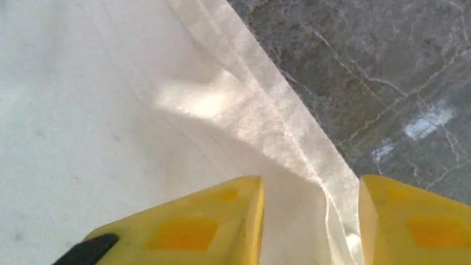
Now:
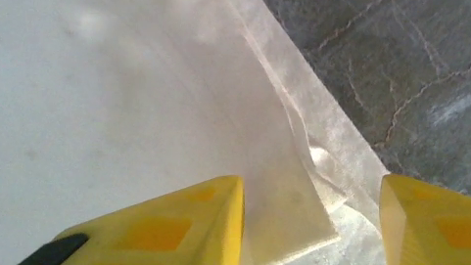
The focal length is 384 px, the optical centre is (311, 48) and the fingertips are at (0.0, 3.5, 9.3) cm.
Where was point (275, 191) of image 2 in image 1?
out of view
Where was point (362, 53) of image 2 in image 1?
[390, 142]
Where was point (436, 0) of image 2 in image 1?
[457, 95]
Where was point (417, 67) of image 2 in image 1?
[439, 155]
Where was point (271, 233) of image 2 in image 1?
out of view
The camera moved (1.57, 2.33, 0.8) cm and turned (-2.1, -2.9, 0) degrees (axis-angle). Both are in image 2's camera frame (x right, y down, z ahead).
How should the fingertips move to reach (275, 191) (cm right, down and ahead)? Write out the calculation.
Same point in image 1: out of view, so can't triangulate
Depth by eye ≈ 11.3 cm
Right of the camera = (x - centre x) · depth / focal length = (275 - 311) · 11.3 / 384 = -1.1 cm
Down from the camera = (y - centre y) · depth / focal length = (191 - 48) · 11.3 / 384 = 4.2 cm
From the fingertips = (right, down, depth) - fingertips = (-1.1, 4.2, 11.3) - (0.0, 3.5, 9.3) = (-1.1, 0.7, 2.0) cm
Would the fingertips close on that exact spot? maybe
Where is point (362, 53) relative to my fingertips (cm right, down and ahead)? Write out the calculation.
Same point in image 1: (390, 142)
Lens distortion: small
Without the rotation = (390, 142) rotated by (2.1, 2.9, 0) degrees = (410, 128)
Disparity in y = 128 - 53 = 75 px
Pixels from centre = 128 - 48 = 80 px
Depth = (focal length · move down - pixels from centre · move ahead) / disparity = (384 · 2.33 - 80 · 0.8) / 75 = (894.72 - 64) / 75 = 830.72 / 75 = 11.1 cm
Right of the camera = (x - centre x) · depth / focal length = (362 - 311) · 11.1 / 384 = 1.5 cm
Down from the camera = (y - centre y) · depth / focal length = (53 - 48) · 11.1 / 384 = 0.1 cm
From the fingertips = (right, down, depth) - fingertips = (1.5, 0.1, 11.1) - (0.0, 3.5, 9.3) = (1.5, -3.4, 1.8) cm
Would the fingertips close on that exact spot? no
